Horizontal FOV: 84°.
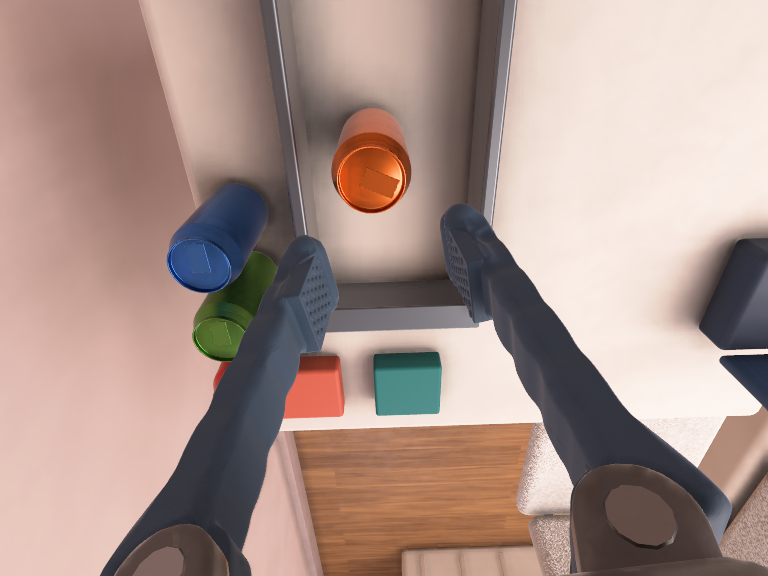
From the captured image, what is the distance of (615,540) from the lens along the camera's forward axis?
61mm

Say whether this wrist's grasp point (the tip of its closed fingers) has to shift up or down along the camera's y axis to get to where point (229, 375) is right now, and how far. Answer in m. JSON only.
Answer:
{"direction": "down", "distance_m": 0.036}

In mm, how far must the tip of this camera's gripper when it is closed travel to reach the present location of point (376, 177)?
126

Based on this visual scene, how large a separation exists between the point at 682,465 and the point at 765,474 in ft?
6.730

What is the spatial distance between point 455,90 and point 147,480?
81.2 cm

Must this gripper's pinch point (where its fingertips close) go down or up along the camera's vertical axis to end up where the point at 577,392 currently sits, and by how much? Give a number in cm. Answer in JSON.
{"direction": "down", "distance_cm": 3.4}

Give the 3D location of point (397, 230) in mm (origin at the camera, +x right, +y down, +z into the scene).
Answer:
(14, -58, 435)

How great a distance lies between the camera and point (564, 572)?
3.392 ft

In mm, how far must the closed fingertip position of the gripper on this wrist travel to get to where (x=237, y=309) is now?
218

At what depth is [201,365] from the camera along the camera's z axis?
1009 millimetres

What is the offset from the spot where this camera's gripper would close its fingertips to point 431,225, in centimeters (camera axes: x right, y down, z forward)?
(4.7, -5.1, 25.7)

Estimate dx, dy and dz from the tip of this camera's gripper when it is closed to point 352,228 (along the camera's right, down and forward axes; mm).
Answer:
(-33, -48, 257)

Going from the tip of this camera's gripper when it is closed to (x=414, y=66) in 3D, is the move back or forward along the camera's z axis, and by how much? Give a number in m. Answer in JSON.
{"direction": "forward", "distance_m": 0.181}

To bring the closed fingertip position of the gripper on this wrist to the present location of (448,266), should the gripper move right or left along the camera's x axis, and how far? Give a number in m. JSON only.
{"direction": "right", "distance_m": 0.025}

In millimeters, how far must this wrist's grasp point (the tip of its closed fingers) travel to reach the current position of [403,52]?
252

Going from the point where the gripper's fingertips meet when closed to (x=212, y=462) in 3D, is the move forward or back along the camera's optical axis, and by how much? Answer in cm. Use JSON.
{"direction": "back", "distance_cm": 8.4}

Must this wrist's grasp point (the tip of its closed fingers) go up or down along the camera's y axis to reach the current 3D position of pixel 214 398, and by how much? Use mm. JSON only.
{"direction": "down", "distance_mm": 41}

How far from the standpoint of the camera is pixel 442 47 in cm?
35.0

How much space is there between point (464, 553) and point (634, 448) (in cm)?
257.0

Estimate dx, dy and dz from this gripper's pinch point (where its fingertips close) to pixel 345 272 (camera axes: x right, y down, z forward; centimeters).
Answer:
(-4.2, -0.4, 28.4)
